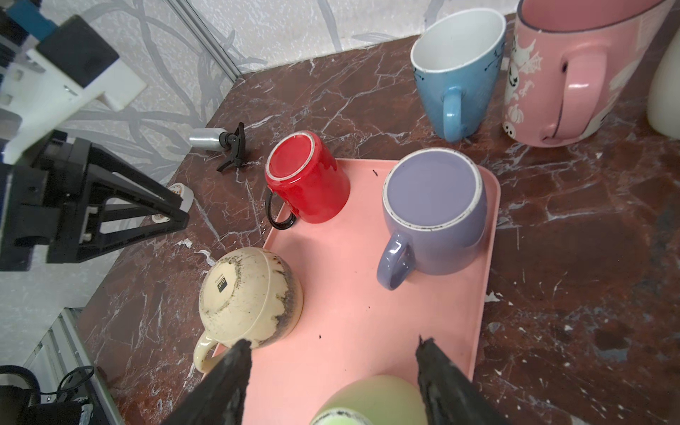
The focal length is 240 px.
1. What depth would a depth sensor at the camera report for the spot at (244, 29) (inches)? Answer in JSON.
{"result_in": 25}
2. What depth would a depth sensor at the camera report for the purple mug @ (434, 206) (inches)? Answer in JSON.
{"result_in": 7}
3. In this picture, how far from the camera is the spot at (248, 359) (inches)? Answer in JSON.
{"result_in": 4}
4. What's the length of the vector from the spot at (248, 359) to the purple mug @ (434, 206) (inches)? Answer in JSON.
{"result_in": 6}
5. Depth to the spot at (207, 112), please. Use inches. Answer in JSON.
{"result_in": 29}
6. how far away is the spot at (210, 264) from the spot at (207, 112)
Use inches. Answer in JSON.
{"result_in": 21}
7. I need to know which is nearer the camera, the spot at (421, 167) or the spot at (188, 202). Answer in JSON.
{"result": "spot at (421, 167)"}
